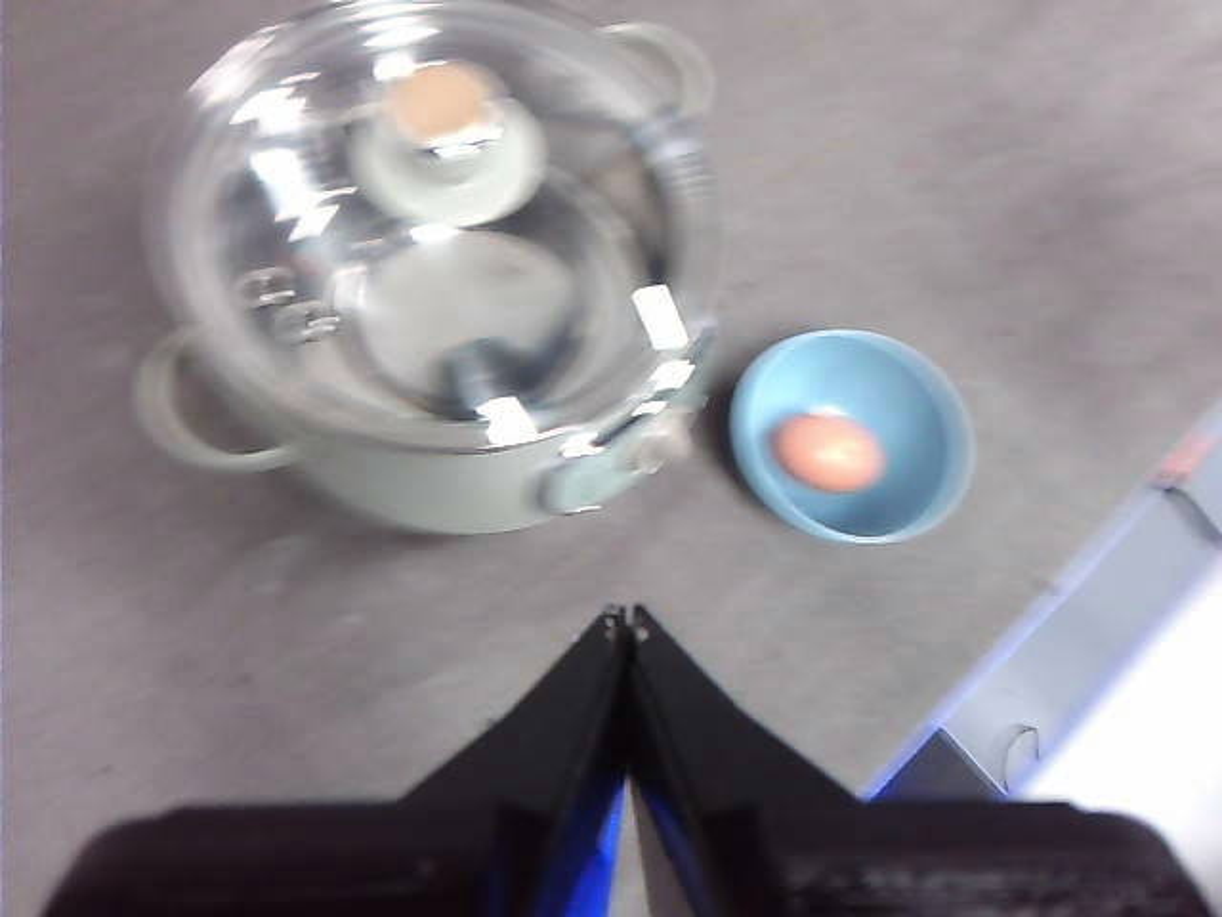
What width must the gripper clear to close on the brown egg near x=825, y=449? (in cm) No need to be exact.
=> about 4 cm
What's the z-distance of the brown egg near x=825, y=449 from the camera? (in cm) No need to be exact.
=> about 46 cm
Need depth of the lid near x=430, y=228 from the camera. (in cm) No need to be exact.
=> about 35 cm
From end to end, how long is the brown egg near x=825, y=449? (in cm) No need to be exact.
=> about 6 cm
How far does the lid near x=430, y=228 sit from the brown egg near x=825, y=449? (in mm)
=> about 229 mm
